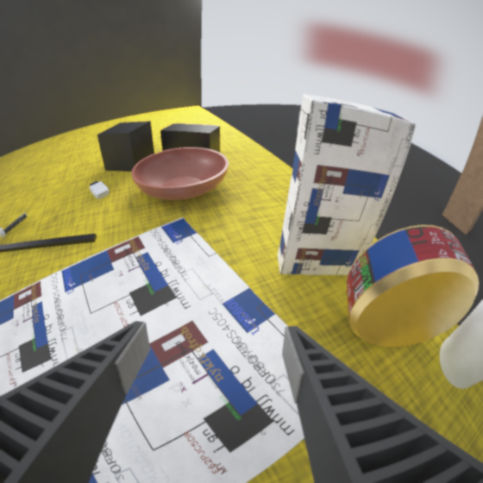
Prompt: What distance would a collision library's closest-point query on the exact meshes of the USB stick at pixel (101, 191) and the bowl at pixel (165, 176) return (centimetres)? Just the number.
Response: 4

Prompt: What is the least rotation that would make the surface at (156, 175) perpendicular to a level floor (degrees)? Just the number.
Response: 57

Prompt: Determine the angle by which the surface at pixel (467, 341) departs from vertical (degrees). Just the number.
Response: 3

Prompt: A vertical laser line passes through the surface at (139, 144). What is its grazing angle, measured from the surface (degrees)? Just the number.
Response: 0

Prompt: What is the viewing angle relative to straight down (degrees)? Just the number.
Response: 48

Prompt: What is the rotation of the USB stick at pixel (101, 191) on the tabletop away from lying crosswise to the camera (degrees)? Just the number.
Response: 43

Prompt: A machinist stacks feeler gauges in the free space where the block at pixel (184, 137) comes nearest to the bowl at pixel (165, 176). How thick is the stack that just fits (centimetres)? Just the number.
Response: 3

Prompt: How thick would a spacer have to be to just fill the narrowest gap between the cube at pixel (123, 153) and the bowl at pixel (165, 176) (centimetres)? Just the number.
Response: 4

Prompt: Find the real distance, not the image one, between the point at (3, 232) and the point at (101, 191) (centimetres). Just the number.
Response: 14

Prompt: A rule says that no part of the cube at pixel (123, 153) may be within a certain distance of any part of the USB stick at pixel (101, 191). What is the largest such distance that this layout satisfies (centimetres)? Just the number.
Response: 4

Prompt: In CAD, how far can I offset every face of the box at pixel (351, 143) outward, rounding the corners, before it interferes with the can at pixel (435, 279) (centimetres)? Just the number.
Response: 3

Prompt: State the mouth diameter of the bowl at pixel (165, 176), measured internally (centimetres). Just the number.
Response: 11

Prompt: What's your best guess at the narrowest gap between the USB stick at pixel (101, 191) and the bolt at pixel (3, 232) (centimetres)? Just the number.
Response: 10

